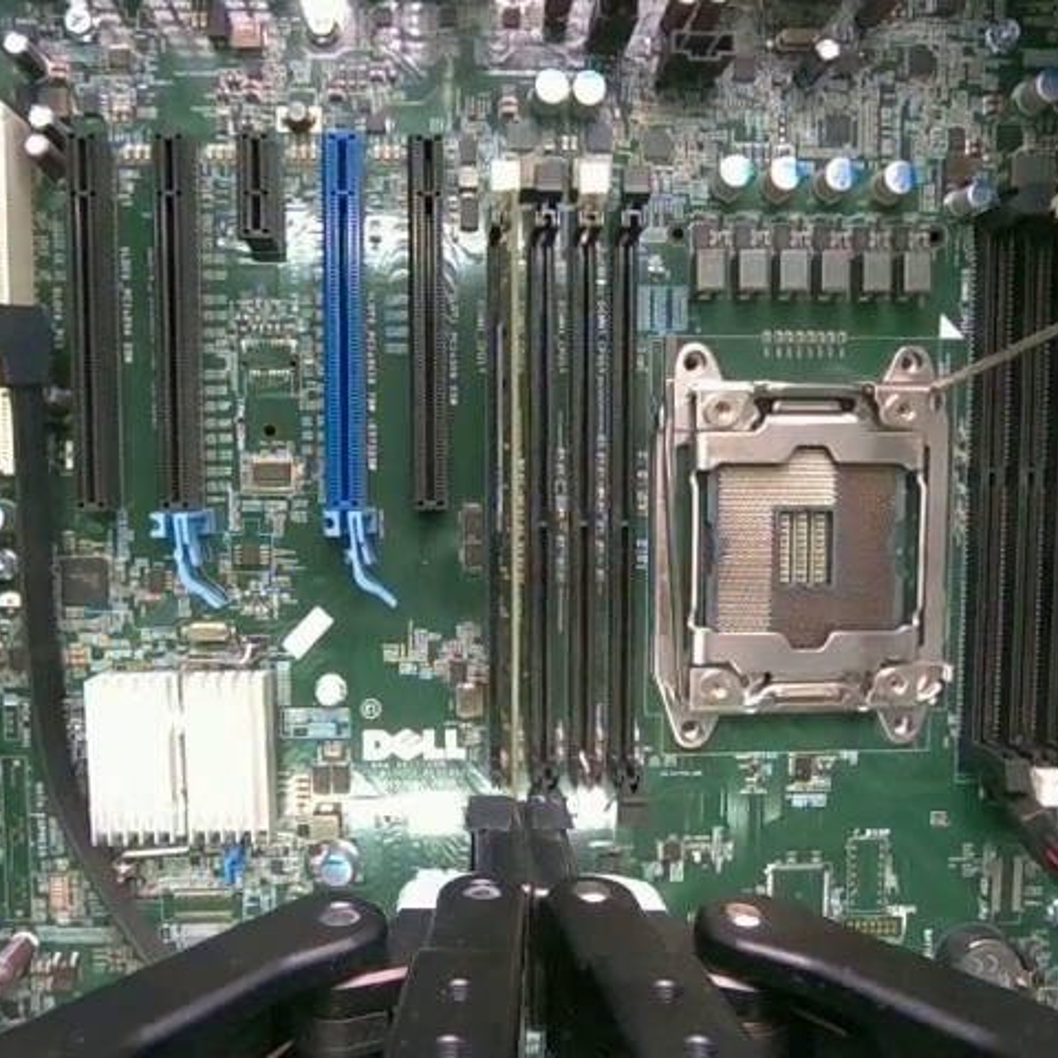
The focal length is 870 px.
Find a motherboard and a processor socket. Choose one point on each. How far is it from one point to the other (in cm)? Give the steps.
Motherboard: at (512, 435), depth ≈ 21.8 cm
Processor socket: at (796, 490), depth ≈ 22.0 cm
Gap across the image ≈ 7.4 cm
Depth gap = 22.0 − 21.8 = 0.2 cm
Straight-line distance = √(gap across the image² + depth gap²) = √(7.4² + 0.2²) = 7.4 cm
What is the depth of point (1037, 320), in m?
0.218
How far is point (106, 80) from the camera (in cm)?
21.2
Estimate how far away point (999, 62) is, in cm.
21.9
